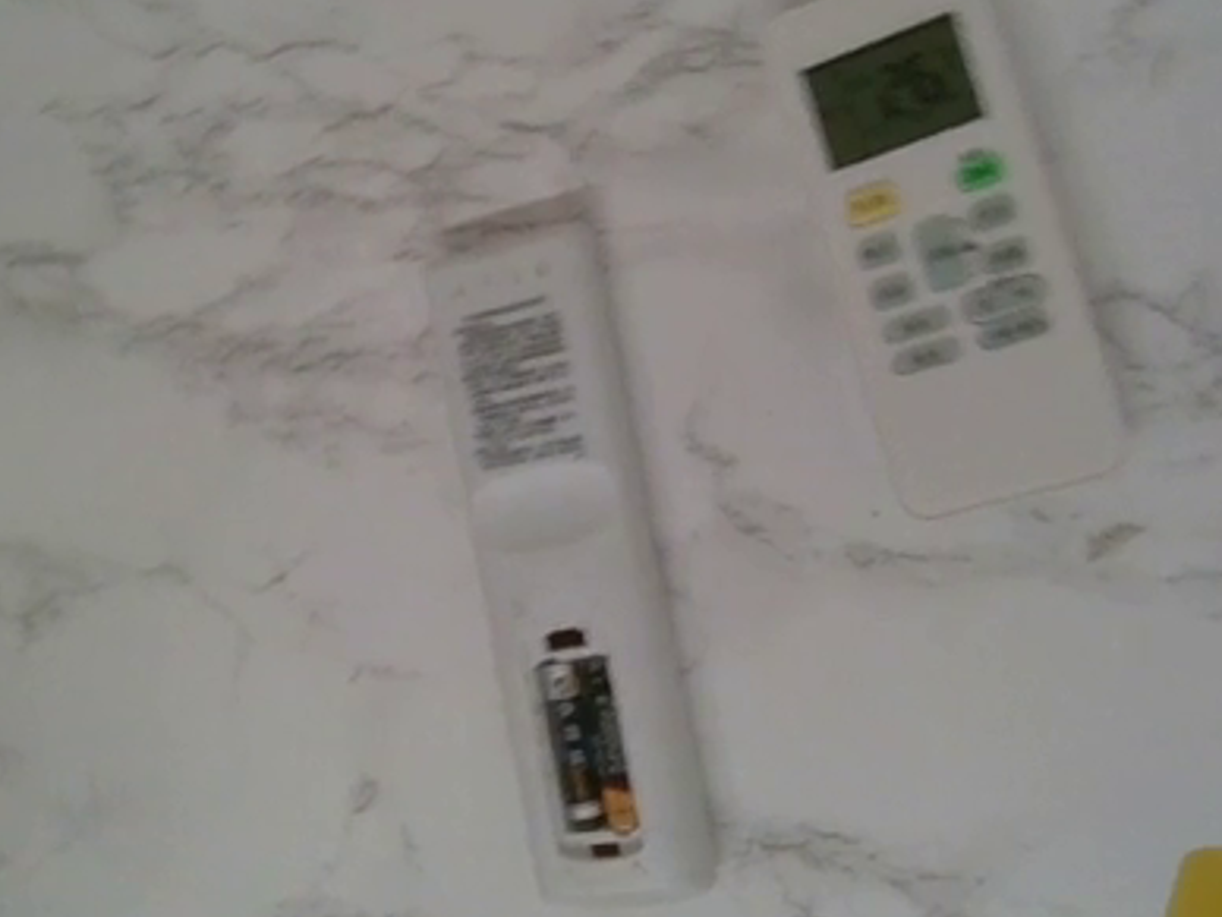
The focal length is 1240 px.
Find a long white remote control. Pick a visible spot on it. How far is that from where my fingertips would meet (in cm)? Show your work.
Where the fingertips would meet: at (555, 904), depth ≈ 9.3 cm
Long white remote control: at (914, 140), depth ≈ 29.5 cm
Forward = object depth - fingertip depth = 29.5 - 9.3 = 20.2 cm
Right of the fingertips ≈ 8.7 cm
Down from the fingertips ≈ -10.4 cm
Straight-line distance = √(forward² + right² + down²) = √(20.2² + 8.7² + (-10.4)²) = 24.3 cm
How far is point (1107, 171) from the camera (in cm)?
29.3
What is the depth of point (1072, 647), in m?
0.30
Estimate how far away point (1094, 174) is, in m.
0.29
